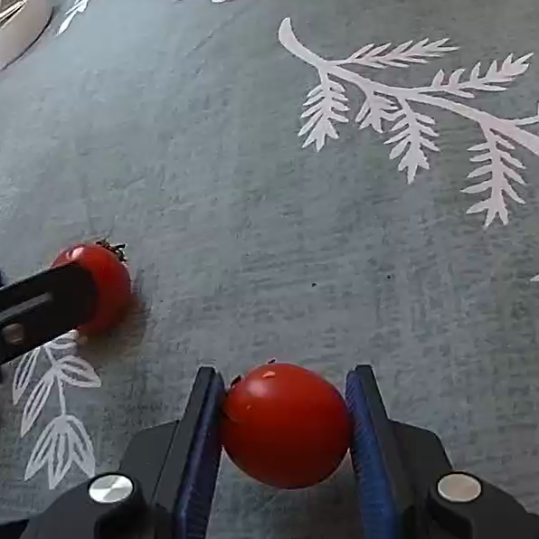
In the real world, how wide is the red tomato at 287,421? Approximately 2.8 centimeters.
